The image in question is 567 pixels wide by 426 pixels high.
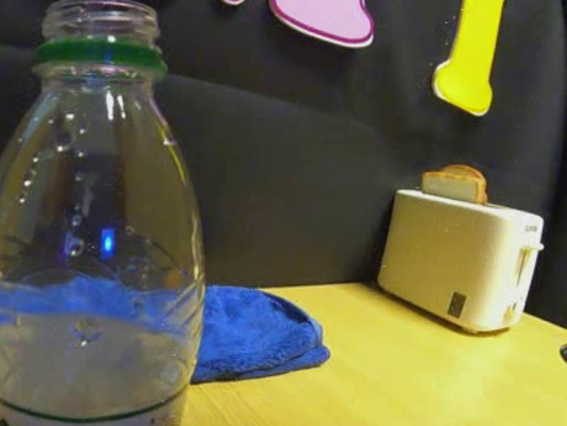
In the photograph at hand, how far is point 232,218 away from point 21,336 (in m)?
0.400

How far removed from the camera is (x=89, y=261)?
86 millimetres

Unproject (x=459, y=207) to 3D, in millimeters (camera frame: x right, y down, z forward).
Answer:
(230, -9, 566)

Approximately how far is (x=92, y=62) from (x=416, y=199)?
0.573 m

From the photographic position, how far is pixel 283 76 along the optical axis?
0.459m

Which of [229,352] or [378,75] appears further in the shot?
[378,75]

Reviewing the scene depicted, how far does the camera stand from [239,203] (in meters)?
0.478

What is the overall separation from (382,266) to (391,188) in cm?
12.7

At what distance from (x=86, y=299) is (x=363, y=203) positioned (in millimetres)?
529

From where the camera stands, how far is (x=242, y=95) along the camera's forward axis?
443 millimetres

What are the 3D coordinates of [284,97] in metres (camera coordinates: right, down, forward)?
(0.008, -0.130, 0.466)

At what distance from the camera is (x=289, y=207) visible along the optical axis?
51.6 cm

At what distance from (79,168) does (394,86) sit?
534 millimetres

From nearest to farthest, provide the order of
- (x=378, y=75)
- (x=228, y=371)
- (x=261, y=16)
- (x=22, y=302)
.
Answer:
(x=22, y=302)
(x=228, y=371)
(x=261, y=16)
(x=378, y=75)

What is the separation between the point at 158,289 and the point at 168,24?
1.144ft

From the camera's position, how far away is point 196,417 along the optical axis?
28.2cm

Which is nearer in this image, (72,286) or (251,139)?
(72,286)

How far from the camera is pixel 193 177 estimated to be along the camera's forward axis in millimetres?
443

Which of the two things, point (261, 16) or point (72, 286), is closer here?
point (72, 286)

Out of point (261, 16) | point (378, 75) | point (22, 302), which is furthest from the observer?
point (378, 75)

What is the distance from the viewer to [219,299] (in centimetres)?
43.8

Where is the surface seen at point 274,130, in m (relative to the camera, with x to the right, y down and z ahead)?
(-0.006, -0.093, 0.472)

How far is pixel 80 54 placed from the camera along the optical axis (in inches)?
3.55
